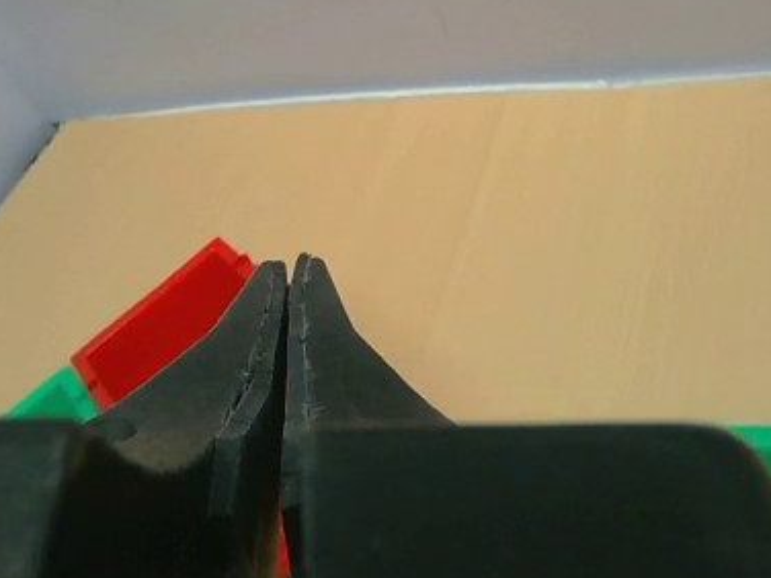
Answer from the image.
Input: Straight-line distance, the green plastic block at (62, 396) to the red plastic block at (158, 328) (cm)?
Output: The distance of the green plastic block at (62, 396) from the red plastic block at (158, 328) is about 6.9 cm.
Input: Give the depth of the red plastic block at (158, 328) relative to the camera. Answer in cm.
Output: From the lens, the red plastic block at (158, 328) is about 50.9 cm away.
